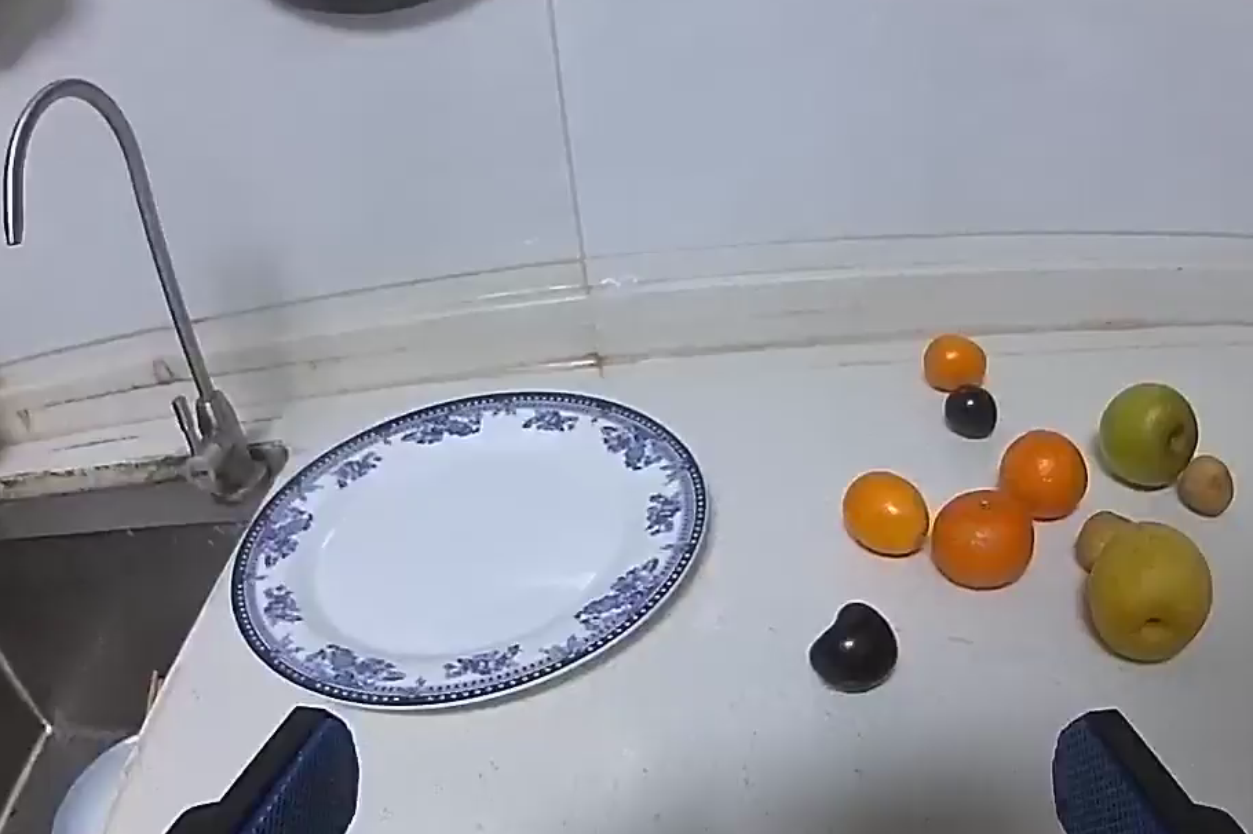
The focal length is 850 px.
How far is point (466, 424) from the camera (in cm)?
44.1
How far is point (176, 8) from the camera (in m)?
0.37
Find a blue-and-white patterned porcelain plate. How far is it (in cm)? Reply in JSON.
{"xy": [466, 549], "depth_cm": 36.2}
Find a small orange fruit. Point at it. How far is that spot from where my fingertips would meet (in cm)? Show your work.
Where the fingertips would meet: at (702, 695), depth ≈ 13.1 cm
Small orange fruit: at (986, 537), depth ≈ 31.2 cm
Ahead = object depth - fingertip depth = 31.2 - 13.1 = 18.1 cm
Right of the fingertips ≈ 10.9 cm
Down from the fingertips ≈ -1.1 cm
Straight-line distance = √(ahead² + right² + down²) = √(18.1² + 10.9² + (-1.1)²) = 21.2 cm
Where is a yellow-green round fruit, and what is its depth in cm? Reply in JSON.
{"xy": [1146, 593], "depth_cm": 26.4}
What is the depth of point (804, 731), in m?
0.27
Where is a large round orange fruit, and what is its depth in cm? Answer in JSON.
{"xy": [1047, 475], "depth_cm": 34.3}
